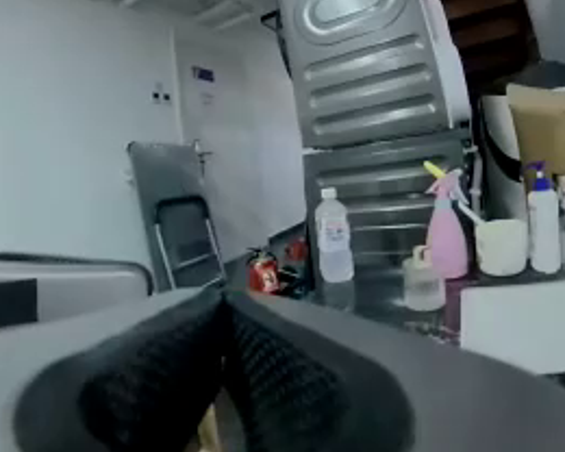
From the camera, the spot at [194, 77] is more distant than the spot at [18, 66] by 4 feet.
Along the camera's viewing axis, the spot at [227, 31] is 10 feet out.
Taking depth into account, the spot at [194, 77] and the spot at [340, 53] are 7 feet apart.
